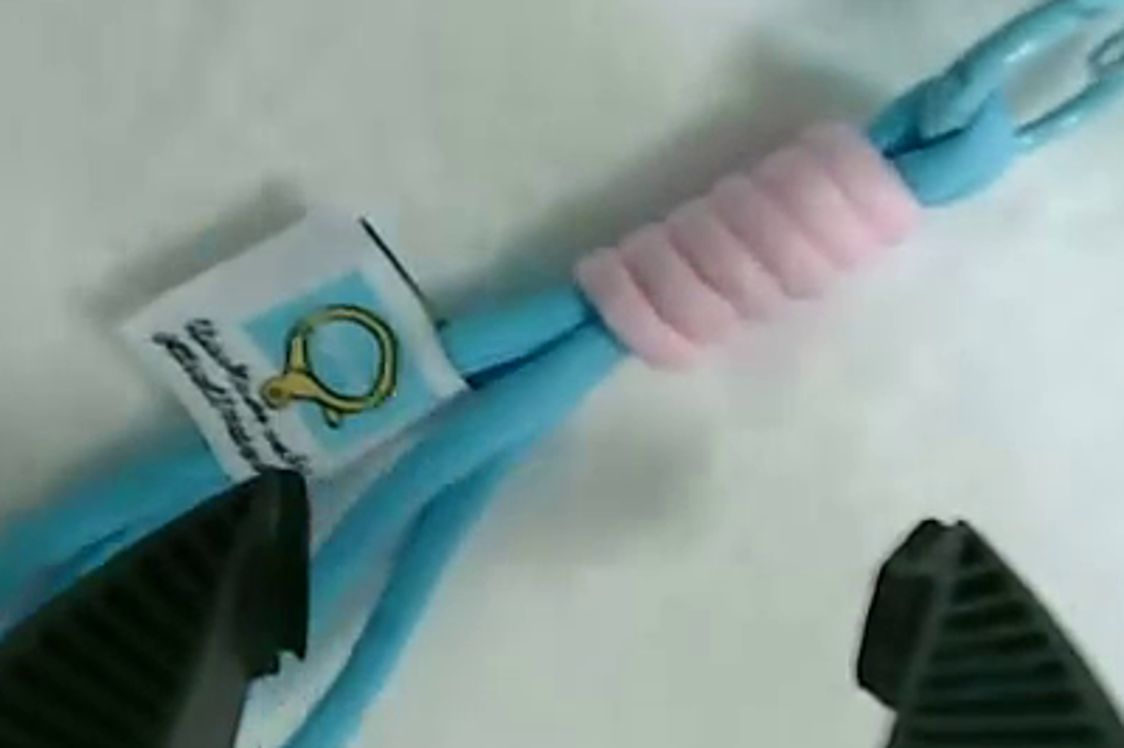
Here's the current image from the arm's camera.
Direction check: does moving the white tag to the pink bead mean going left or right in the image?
right
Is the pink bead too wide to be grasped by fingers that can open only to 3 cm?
No.
